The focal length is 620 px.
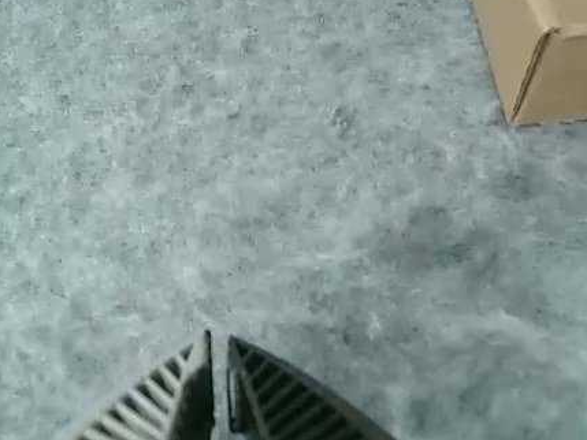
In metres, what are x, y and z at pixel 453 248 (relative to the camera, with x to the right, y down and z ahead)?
(0.048, 0.008, 0.186)

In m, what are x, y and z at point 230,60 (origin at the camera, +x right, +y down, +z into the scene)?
(-0.023, -0.059, 0.231)

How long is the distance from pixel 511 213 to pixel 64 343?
14.0 centimetres

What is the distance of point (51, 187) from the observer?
21.0cm

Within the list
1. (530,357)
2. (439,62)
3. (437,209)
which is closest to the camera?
(530,357)

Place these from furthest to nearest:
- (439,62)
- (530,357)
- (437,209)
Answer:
(439,62) → (437,209) → (530,357)

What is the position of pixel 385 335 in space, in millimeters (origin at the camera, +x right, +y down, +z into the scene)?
(26, 33, 175)

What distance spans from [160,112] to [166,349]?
88 mm

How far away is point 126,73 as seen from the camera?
0.233 m

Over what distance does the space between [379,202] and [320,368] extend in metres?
0.056

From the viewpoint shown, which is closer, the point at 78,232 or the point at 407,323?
the point at 407,323

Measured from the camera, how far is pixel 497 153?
201mm

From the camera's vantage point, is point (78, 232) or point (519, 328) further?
point (78, 232)

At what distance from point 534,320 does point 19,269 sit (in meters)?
0.157

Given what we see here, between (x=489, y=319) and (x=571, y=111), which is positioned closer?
(x=489, y=319)

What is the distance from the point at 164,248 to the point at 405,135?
87 millimetres

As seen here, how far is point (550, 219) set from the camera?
0.618 feet

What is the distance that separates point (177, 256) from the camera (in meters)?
0.193

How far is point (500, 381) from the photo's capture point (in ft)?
0.545

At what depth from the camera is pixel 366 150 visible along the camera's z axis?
206 mm

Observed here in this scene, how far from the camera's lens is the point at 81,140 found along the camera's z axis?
0.219 metres

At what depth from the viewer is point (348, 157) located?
0.673 ft
